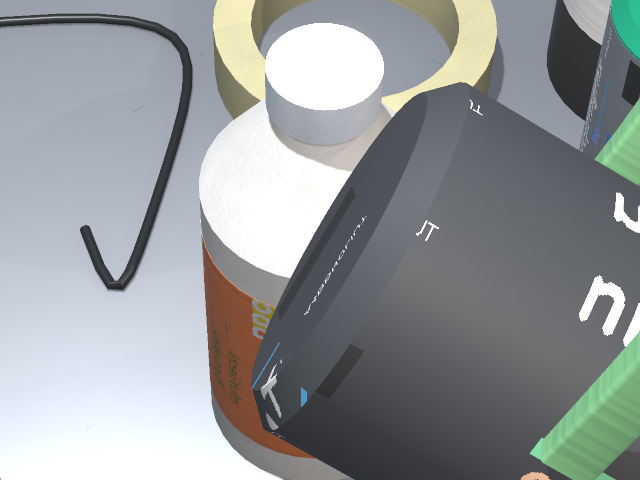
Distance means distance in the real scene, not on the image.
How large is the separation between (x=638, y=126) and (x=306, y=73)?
0.308 ft

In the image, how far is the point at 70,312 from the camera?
1.856 ft

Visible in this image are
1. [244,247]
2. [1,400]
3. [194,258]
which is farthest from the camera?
[194,258]

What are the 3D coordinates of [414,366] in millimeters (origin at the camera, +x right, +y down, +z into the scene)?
(17, 23, 312)

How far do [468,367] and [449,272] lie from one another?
1.8cm

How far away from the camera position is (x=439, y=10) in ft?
2.098

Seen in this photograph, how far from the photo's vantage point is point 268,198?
0.440 metres

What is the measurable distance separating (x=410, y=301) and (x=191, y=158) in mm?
308

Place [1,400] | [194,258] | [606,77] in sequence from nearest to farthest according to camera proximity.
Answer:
[606,77] < [1,400] < [194,258]

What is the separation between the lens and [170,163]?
1.974 feet

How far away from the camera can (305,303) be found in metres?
0.342

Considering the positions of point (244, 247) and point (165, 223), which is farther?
point (165, 223)

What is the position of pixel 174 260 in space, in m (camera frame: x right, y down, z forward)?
(-0.050, 0.007, 0.580)

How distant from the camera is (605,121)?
1.615ft

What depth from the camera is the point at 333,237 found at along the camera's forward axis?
0.354 meters

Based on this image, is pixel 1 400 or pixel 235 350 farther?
pixel 1 400

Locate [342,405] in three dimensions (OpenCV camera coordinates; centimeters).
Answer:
(0.4, 3.1, 31.8)

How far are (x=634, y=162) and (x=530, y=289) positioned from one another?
7.2 cm

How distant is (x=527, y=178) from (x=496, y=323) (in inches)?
1.17

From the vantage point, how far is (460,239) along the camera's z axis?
1.019 ft

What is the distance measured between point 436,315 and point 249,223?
0.467 ft

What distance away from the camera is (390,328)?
0.310m

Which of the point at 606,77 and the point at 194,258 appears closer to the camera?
the point at 606,77
